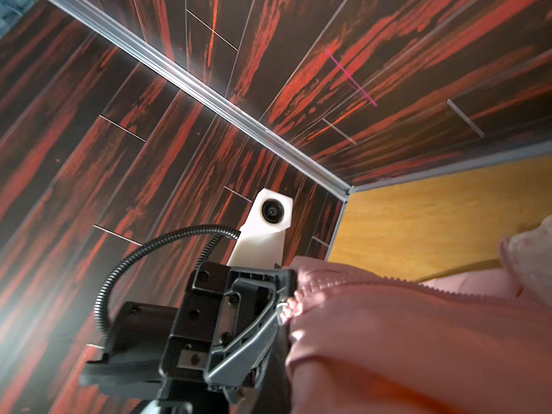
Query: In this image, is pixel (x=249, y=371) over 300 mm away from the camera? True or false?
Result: False
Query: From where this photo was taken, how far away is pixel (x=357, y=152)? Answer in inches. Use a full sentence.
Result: The distance from the camera to pixel (x=357, y=152) is 24.1 in.
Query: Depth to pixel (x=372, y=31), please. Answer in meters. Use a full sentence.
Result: The distance between the lens and pixel (x=372, y=31) is 0.328 m.
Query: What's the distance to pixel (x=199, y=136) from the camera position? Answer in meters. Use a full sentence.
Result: In camera coordinates, pixel (x=199, y=136) has a depth of 0.691 m.
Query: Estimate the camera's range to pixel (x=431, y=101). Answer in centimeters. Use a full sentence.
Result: The depth of pixel (x=431, y=101) is 38.5 cm.
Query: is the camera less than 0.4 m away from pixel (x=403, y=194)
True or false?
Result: False
